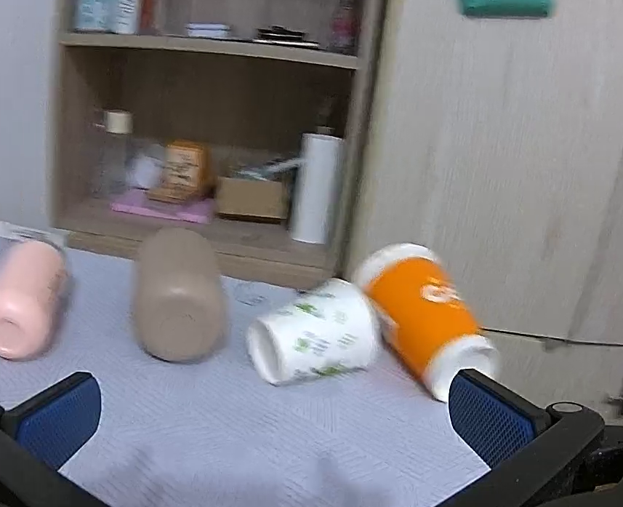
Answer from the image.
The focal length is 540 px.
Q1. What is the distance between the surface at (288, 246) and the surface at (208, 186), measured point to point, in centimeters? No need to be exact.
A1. Roughly 23 cm.

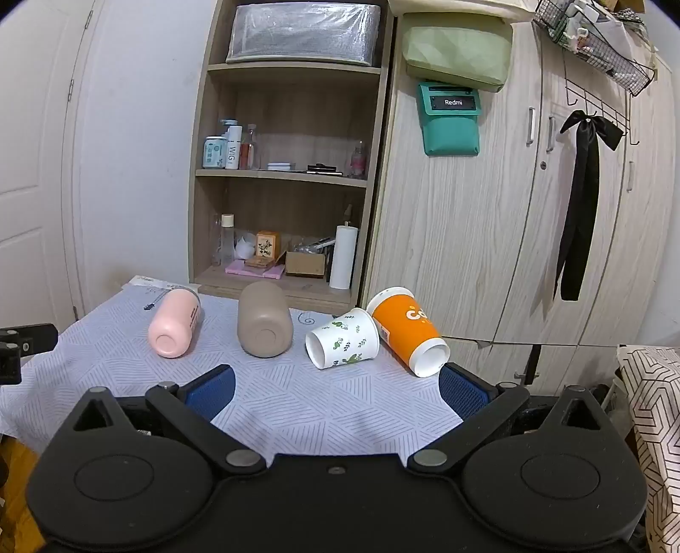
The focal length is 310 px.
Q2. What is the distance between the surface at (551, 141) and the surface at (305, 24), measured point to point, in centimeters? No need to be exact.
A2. Roughly 70 cm.

